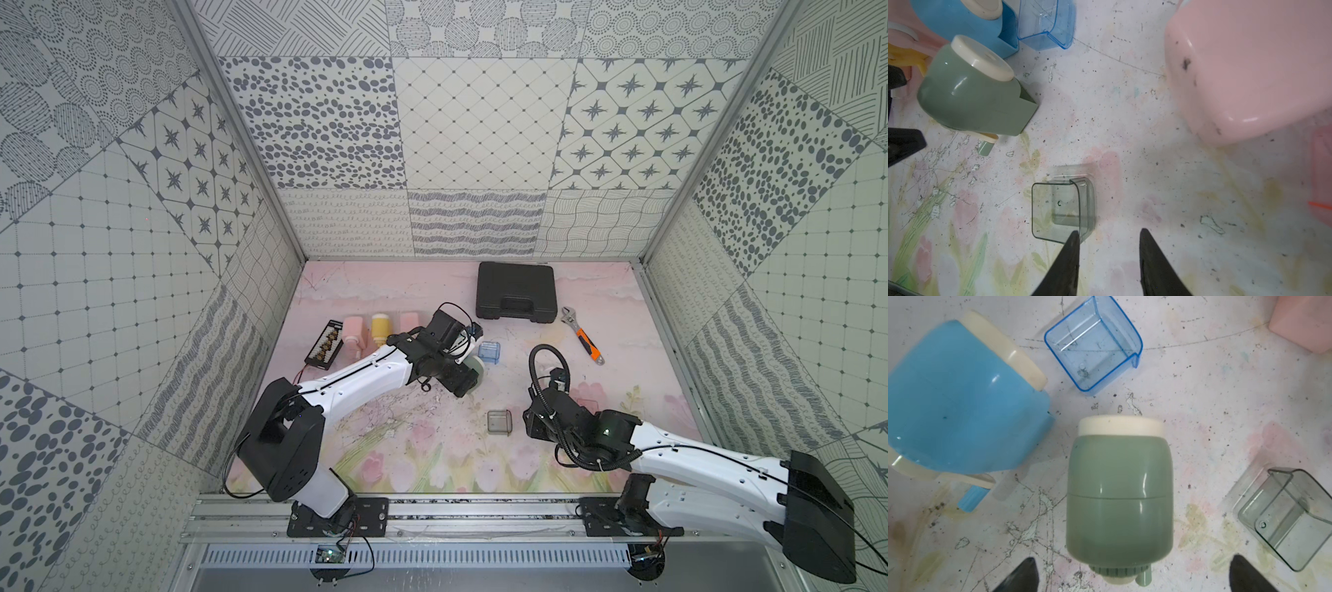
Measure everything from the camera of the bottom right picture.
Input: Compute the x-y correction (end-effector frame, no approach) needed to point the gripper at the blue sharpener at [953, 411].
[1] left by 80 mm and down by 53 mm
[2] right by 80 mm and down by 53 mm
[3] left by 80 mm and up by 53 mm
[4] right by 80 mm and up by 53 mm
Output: 3
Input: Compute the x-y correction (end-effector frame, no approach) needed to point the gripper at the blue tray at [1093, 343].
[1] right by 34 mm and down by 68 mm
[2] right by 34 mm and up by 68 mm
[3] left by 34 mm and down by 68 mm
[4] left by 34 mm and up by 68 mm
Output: 4
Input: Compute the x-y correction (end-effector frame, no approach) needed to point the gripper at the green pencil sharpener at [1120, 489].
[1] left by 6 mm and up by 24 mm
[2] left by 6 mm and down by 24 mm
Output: 1
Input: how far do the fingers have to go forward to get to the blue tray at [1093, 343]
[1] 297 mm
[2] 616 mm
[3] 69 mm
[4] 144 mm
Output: 4
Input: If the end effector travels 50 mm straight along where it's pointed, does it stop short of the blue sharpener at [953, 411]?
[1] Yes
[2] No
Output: 2
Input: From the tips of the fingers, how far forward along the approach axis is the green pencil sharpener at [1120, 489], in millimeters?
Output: 19 mm
